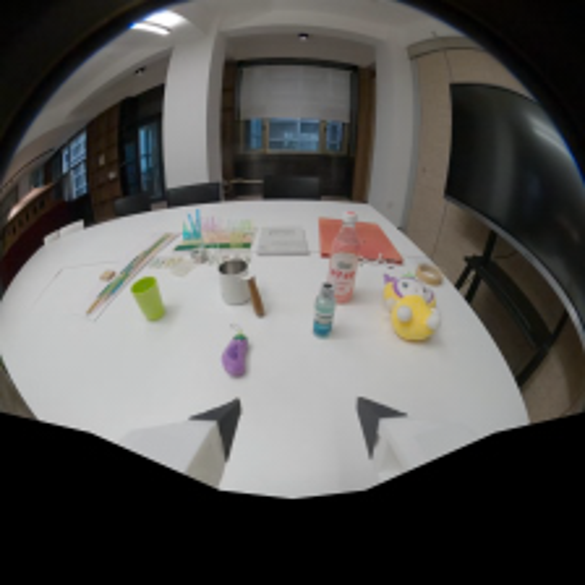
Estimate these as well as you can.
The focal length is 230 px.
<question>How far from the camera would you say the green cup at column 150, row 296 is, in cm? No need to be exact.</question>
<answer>About 44 cm</answer>
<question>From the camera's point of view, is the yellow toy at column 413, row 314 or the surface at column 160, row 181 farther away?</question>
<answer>The surface at column 160, row 181</answer>
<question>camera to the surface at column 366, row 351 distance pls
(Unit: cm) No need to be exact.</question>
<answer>About 43 cm</answer>
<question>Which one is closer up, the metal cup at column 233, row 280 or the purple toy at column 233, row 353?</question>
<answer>The purple toy</answer>
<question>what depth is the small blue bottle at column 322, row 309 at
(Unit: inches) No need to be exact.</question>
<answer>About 17 in</answer>
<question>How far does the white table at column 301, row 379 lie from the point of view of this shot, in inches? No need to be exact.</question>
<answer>About 15 in</answer>
